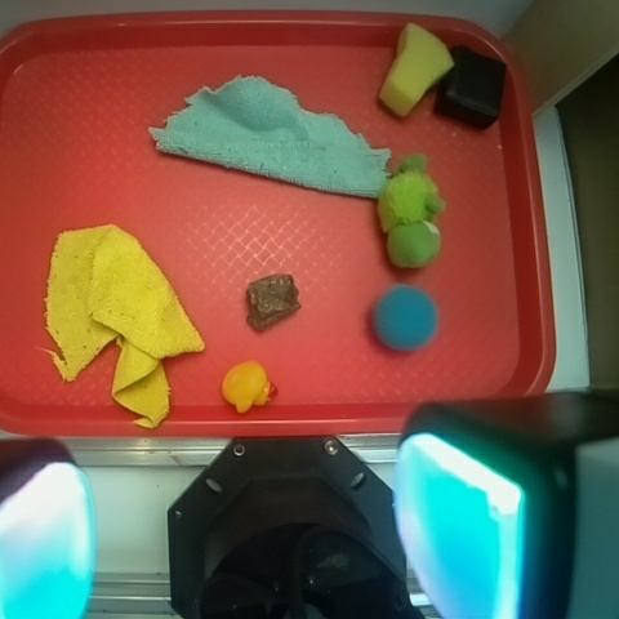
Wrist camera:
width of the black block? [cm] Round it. 4 centimetres
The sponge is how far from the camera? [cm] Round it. 29 centimetres
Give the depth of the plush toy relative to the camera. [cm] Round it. 27 centimetres
